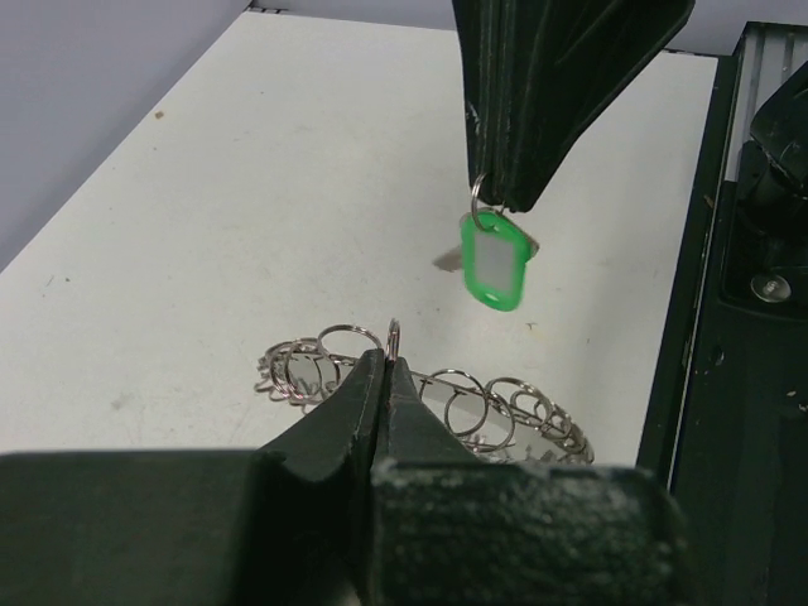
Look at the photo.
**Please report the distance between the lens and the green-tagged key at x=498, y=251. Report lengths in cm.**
The camera is 15.4 cm from the green-tagged key at x=498, y=251.

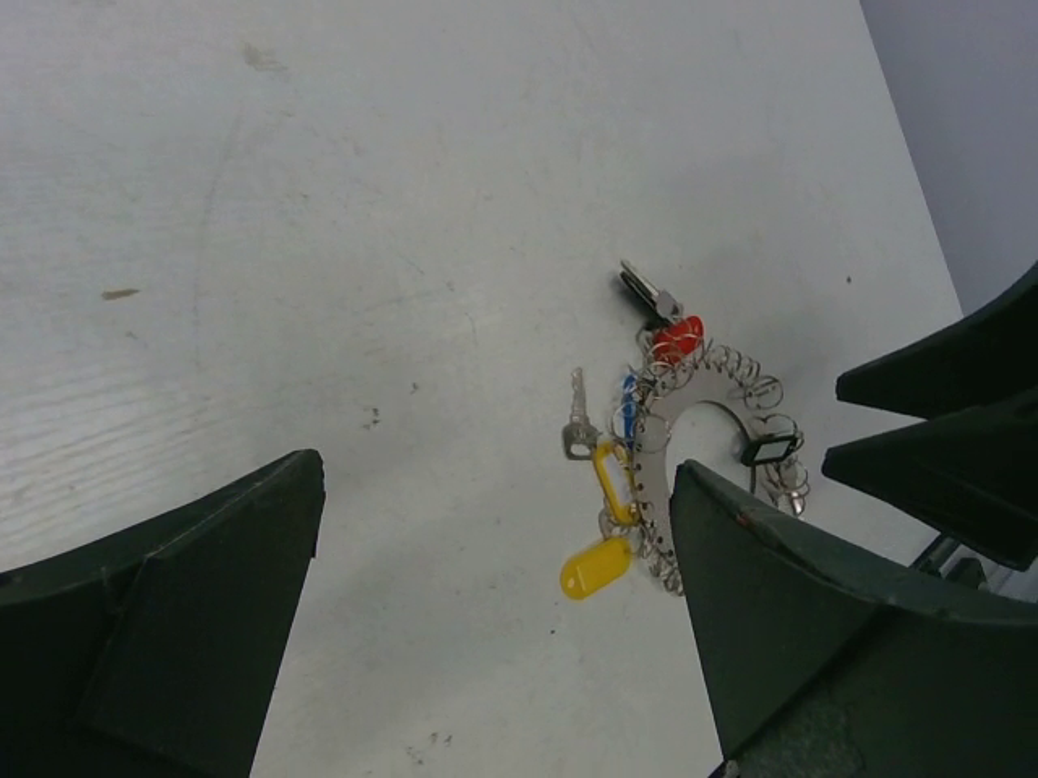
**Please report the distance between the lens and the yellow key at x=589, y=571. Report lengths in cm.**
The camera is 34.5 cm from the yellow key at x=589, y=571.

